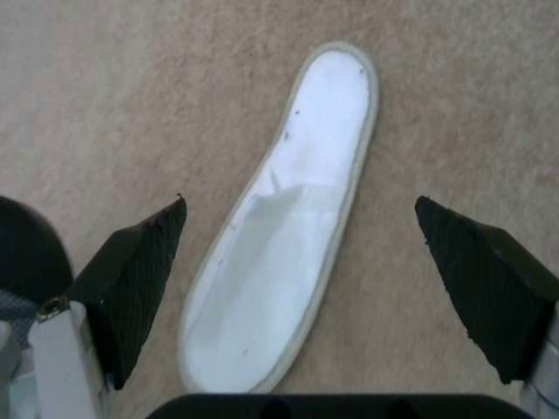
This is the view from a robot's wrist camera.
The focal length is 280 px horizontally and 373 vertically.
Looking at this photo, what's the depth of the spot at pixel (309, 89)?
A. 251 mm
B. 129 mm
A
depth of the spot at pixel (163, 366)
A. 244 mm
B. 359 mm
A
Report the depth value at the spot at pixel (292, 334).
A. 200 mm
B. 424 mm
A
What's the straight distance from the spot at pixel (136, 92) over to the spot at pixel (516, 340)?
A. 383 mm
B. 179 mm
A
Q: distance between the spot at pixel (458, 50) and the spot at pixel (309, 89)?
A. 242 mm
B. 121 mm
C. 61 mm
B
Verify: the spot at pixel (136, 92) has smaller depth from the camera than the spot at pixel (458, 50).
A. No
B. Yes
A
